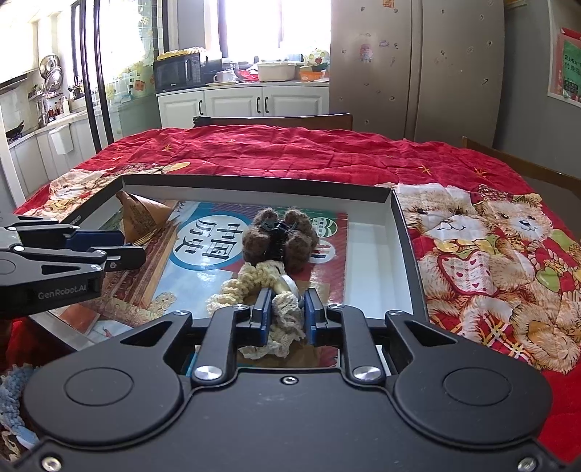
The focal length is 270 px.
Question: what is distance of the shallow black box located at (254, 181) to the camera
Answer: It's roughly 11 in from the lens.

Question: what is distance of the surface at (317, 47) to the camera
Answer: It's roughly 66 in from the lens.

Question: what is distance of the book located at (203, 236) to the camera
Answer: It's roughly 9 in from the lens.

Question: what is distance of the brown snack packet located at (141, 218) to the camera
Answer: It's roughly 9 in from the lens.

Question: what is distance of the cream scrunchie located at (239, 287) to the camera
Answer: It's roughly 6 in from the lens.

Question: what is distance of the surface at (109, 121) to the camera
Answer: It's roughly 59 in from the lens.

